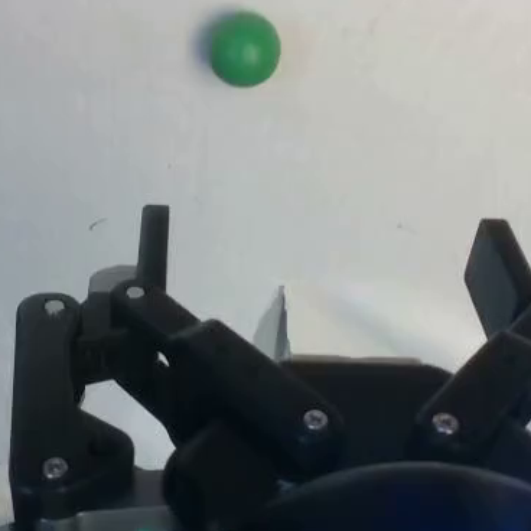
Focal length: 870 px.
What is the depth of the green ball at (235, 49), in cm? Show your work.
Real size ≈ 4.1 cm
Endpoints: (211, 49), (280, 49)
Size in the image = 280 − 211 = 69 px
Depth = focal length × real size / size in the image = 870 × 4.1 / 69 = 51.7 cm
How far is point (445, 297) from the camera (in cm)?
70.1
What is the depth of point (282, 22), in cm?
54.2
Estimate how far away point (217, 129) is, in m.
0.594
